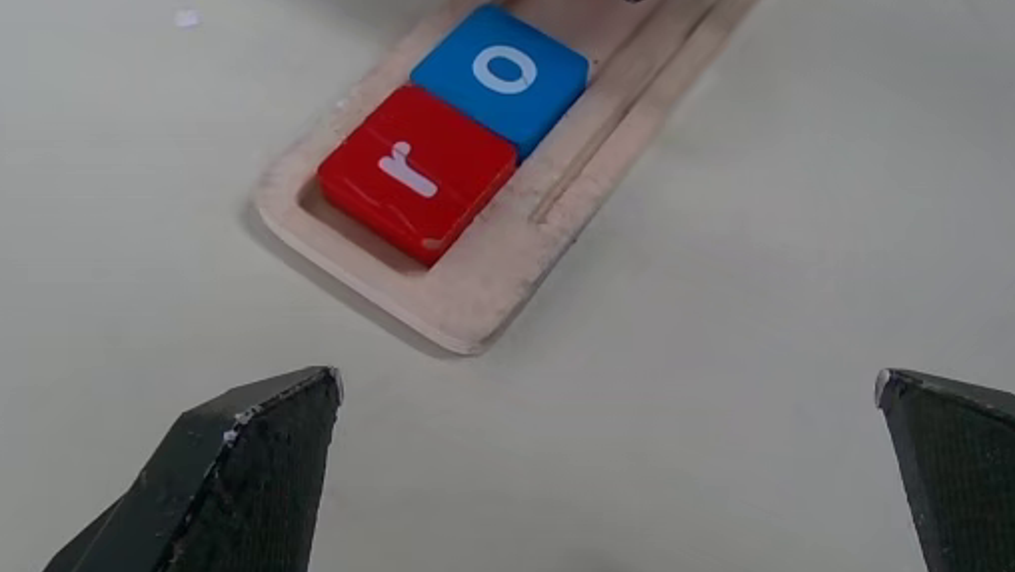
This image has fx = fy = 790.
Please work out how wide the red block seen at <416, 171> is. approx. 32 mm
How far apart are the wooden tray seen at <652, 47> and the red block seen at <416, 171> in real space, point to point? approx. 73 mm
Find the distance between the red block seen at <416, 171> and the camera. approx. 165 mm
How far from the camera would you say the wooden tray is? approx. 196 mm
